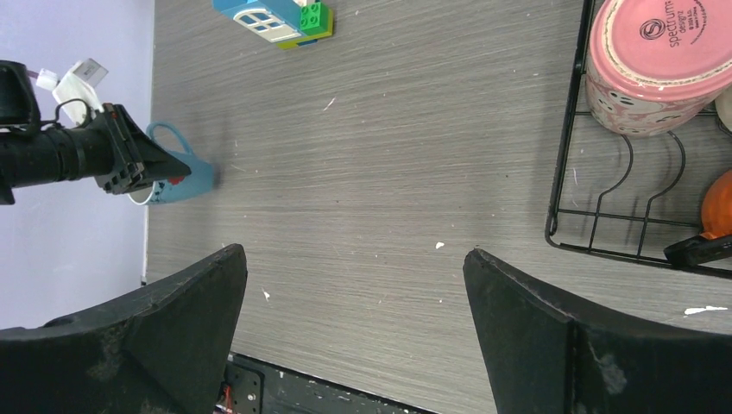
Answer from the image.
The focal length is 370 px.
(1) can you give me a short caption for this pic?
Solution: robot arm at a table with mugs and a dish rack
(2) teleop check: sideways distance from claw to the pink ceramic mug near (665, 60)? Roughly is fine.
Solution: 0.18 m right.
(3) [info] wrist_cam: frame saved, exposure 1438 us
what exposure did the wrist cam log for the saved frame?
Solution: the log says the exposure was 1438 us.
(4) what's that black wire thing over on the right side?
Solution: a dish rack
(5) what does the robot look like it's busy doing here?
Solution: handling a blue mug
